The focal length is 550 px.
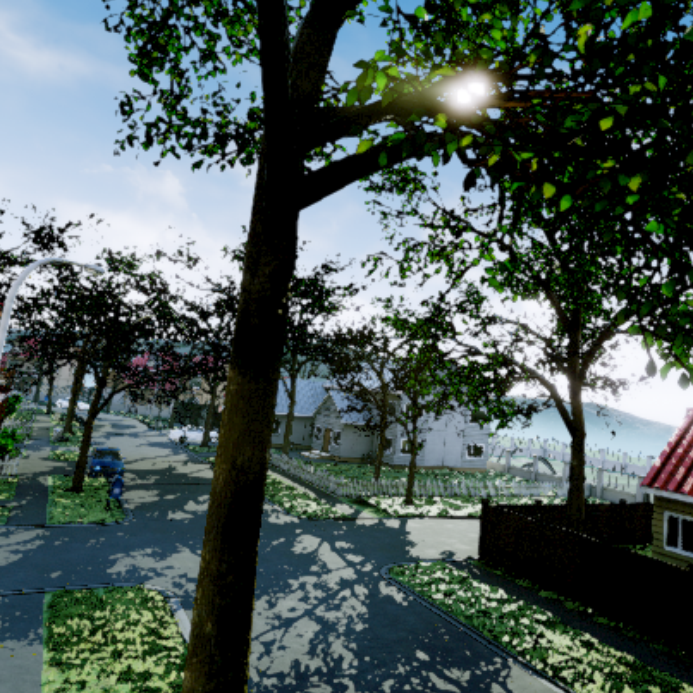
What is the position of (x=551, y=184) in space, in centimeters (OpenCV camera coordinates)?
(188, -148, 472)

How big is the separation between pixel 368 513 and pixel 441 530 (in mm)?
4123

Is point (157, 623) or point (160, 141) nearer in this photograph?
point (160, 141)

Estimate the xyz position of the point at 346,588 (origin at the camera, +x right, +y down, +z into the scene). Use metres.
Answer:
(0.14, 7.36, 17.82)

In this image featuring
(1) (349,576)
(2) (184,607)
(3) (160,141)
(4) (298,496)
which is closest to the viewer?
(3) (160,141)

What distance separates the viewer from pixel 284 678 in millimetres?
12236

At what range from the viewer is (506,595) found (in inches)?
696

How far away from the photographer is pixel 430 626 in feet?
50.4

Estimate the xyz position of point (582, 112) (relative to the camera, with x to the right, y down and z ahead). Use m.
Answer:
(1.89, -1.88, 4.06)

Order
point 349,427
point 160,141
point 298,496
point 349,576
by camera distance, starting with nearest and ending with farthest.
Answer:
point 160,141, point 349,576, point 298,496, point 349,427

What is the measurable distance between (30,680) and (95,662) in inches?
46.1

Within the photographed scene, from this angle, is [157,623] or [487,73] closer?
[487,73]

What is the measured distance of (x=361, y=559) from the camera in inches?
828

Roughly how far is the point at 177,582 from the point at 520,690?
9993 mm

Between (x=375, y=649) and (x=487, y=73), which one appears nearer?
(x=487, y=73)

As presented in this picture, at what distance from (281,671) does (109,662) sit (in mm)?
3445

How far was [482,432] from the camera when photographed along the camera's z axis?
164ft

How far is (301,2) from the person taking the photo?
14168 millimetres

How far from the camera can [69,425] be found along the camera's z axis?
168 ft

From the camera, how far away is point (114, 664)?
12.3 metres

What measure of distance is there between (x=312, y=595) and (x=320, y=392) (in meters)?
41.2

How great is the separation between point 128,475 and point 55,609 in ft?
65.7

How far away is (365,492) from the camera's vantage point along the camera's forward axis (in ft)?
108
